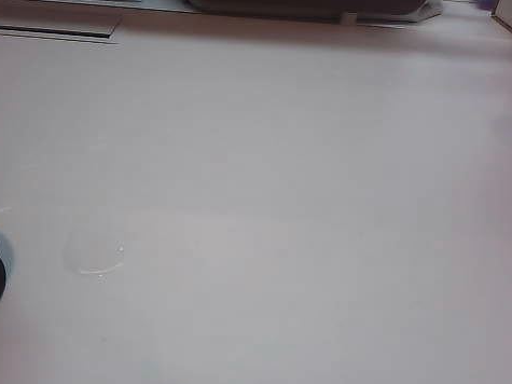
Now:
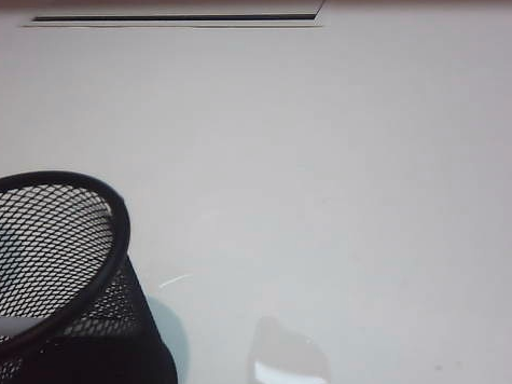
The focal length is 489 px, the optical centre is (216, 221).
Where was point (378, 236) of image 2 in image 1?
[160, 177]
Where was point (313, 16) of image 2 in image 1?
[107, 36]
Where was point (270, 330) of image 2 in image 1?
[80, 235]
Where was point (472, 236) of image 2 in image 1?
[221, 174]
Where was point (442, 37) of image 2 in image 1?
[206, 58]
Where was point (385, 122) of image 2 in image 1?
[165, 109]
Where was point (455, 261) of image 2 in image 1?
[210, 188]
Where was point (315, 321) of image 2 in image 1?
[114, 227]
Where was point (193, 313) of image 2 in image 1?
[15, 230]
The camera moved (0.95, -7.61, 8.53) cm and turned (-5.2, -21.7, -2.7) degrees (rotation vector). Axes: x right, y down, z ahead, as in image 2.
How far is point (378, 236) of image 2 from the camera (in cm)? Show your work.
Match in image 1: (160, 177)
Lens distortion: small
Corrected for the turn = (160, 177) rotated by (5.2, 21.7, 2.7) degrees = (352, 131)
Shift in y = 131 - 236 = -105 px
Pixels from centre = 131 - 221 = -90 px
Depth = (focal length * move down - pixels from centre * move ahead) / shift = (489 * (-7.61) - (-90) * 8.53) / (-105) = (-3721.29 - (-767.7)) / (-105) = -2953.59 / (-105) = 28.1 cm
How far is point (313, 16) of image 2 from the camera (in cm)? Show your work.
Match in image 1: (107, 36)
Lens distortion: small
Corrected for the turn = (107, 36) rotated by (5.2, 21.7, 2.7) degrees = (304, -16)
Shift in y = -16 - 16 = -32 px
Pixels from centre = -16 - 221 = -237 px
Depth = (focal length * move down - pixels from centre * move ahead) / shift = (489 * (-7.61) - (-237) * 8.53) / (-32) = (-3721.29 - (-2021.61)) / (-32) = -1699.68 / (-32) = 53.1 cm
